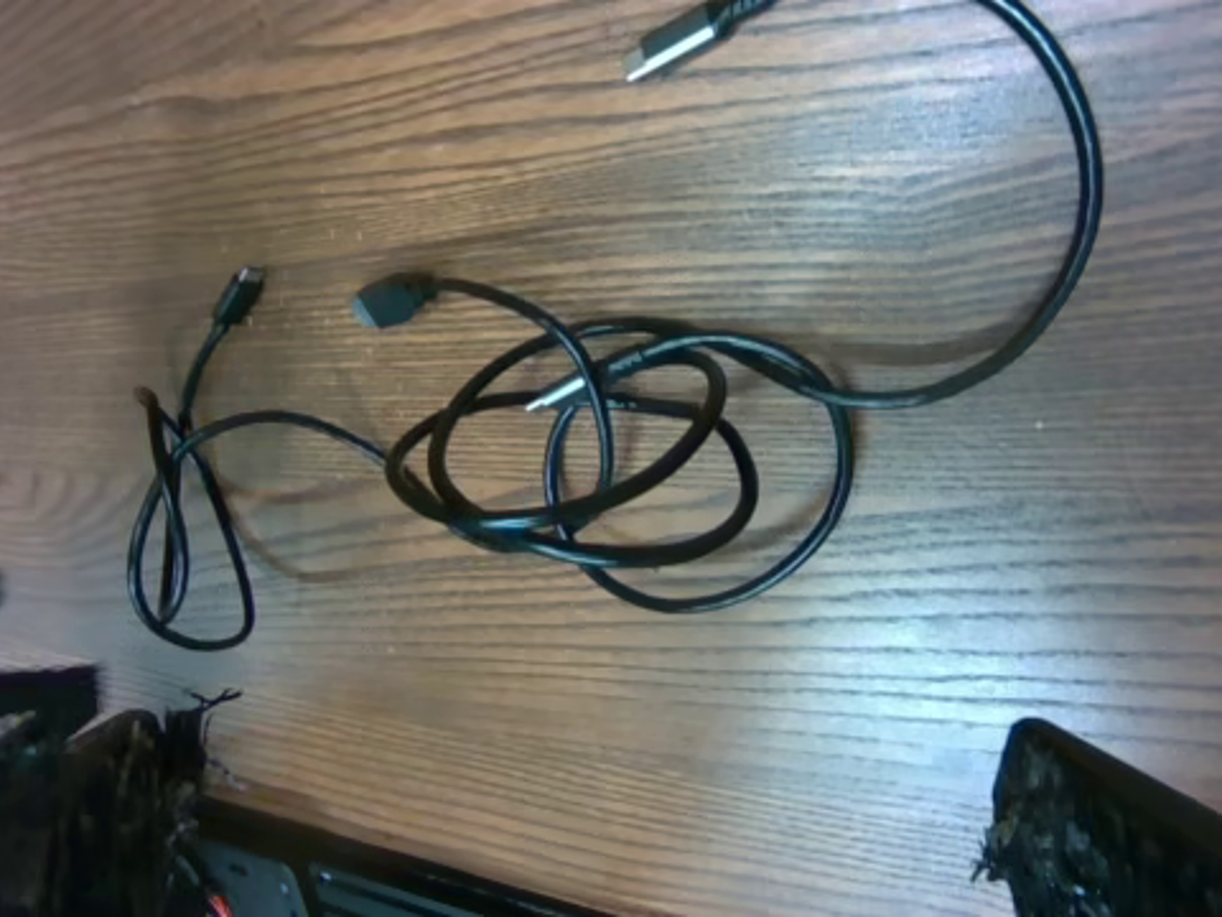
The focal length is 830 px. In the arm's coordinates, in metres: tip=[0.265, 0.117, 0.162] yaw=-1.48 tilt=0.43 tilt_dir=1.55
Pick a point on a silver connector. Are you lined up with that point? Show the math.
Silver connector: at (653, 52)
Spot straight below the gripper: (837, 388)
Gap right in the image ~ -0.061 m
Gap up in the image ~ 0.087 m
Image right, in the arm's axes = (cos(yaw), sin(yaw)) = (cos(-1.48), sin(-1.48)) = (0.091, -0.996)
Image up, in the arm's axes = (-sin(yaw), cos(yaw)) = (0.996, 0.091)
Move = gap right * image right + gap up * image up = -0.061 * (0.091, -0.996) + 0.087 * (0.996, 0.091) = (0.081, 0.069) m
Target = tip + move = (0.265, 0.117) + (0.081, 0.069) = (0.346, 0.186) m
Length of the move = sqrt(0.081**2 + 0.069**2) = 0.106 m
Lined up (within 0.02 m)? 0.106 >= 0.02, so no
